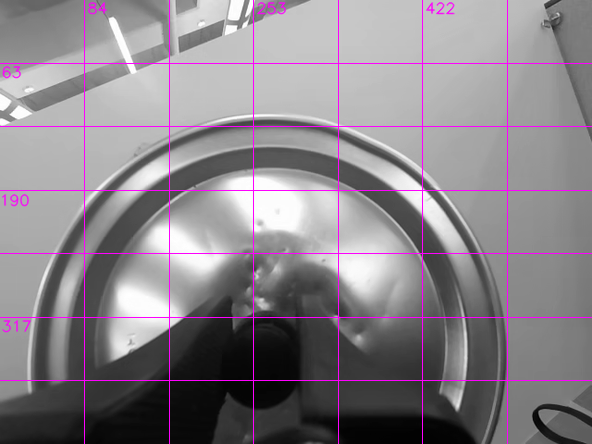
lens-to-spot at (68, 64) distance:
42 cm
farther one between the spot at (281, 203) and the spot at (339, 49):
the spot at (339, 49)
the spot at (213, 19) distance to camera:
46 cm
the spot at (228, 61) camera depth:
44 cm
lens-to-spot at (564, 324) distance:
63 cm
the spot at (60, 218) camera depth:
40 cm
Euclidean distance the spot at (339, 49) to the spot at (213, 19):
17 cm
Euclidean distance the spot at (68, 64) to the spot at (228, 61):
19 cm
